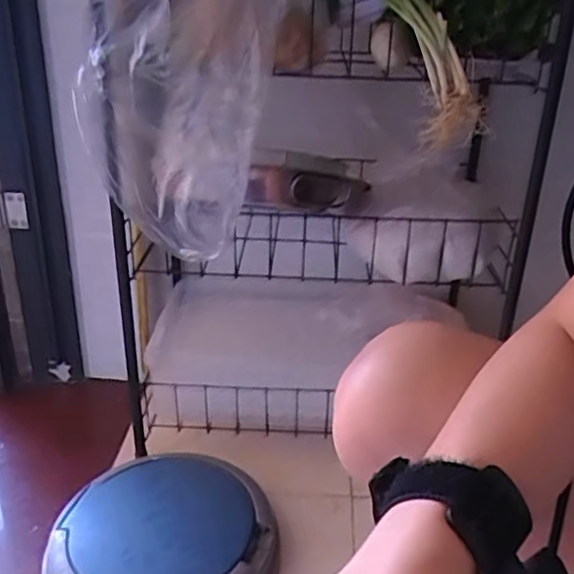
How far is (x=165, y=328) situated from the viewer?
34.18 inches

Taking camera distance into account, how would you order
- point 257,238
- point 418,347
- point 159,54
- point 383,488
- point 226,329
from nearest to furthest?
1. point 383,488
2. point 418,347
3. point 159,54
4. point 257,238
5. point 226,329

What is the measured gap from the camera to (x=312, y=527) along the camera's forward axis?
0.742 meters

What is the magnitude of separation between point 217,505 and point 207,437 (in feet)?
0.460

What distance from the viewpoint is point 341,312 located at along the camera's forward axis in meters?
0.779

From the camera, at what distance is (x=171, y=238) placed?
0.574m

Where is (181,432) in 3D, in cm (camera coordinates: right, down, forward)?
(-13.4, 18.5, 81.9)

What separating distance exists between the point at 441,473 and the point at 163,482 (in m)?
0.517

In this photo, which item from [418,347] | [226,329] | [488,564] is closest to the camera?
[488,564]

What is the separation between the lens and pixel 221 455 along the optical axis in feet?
2.645

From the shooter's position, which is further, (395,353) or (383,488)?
(395,353)

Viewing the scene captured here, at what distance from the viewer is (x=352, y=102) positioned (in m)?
0.744

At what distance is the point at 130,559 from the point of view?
61.8cm

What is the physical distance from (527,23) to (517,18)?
0.039 ft

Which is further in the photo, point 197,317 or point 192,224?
point 197,317

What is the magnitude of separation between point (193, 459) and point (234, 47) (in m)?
0.466

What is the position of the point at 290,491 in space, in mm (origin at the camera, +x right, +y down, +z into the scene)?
(5, 248, 774)

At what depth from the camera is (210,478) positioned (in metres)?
0.728

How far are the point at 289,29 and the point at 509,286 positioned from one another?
1.167 feet

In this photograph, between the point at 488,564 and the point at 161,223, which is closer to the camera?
the point at 488,564

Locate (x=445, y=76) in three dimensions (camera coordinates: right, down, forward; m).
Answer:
(0.139, -0.184, 0.533)

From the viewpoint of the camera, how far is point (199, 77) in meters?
0.551

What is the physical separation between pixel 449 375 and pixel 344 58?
16.64 inches
